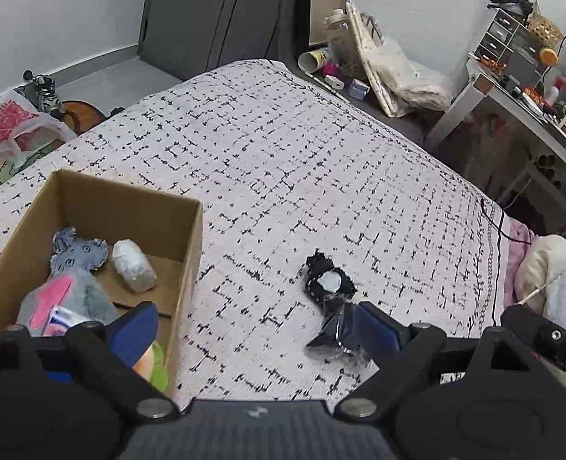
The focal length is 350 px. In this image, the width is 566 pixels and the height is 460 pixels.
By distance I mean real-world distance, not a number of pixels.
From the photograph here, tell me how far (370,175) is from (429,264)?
197mm

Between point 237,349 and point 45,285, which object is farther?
point 237,349

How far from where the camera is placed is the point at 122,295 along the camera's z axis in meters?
0.305

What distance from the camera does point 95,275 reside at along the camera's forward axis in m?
0.307

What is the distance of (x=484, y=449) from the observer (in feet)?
0.144

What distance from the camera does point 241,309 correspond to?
1.149 feet

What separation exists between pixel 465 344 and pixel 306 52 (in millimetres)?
928

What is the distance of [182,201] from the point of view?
0.297m

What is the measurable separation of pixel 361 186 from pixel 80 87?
1.299 meters

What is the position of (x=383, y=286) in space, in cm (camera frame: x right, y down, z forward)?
(12.5, 6.9, 41.3)

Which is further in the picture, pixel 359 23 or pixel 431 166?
pixel 359 23

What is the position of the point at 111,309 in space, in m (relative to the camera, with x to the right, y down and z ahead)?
(-0.143, 0.068, 0.262)

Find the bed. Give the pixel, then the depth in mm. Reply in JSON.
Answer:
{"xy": [307, 155], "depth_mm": 562}

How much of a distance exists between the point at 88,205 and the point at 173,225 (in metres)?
0.089

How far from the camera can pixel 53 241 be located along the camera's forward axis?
289 millimetres

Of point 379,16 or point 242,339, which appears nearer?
point 242,339

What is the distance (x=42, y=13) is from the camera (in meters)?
0.871

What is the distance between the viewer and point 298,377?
0.310 metres
